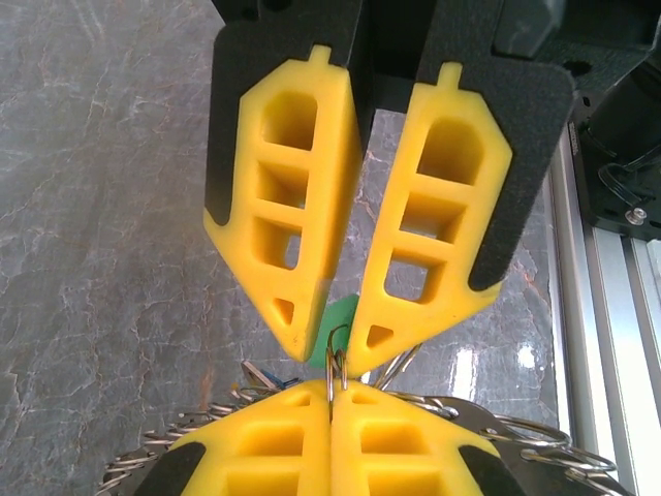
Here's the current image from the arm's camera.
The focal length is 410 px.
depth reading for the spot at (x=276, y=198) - 8.9 centimetres
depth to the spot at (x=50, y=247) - 24.3 centimetres
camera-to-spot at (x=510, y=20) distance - 6.5 centimetres
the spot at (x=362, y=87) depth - 9.2 centimetres
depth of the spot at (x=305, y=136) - 8.9 centimetres
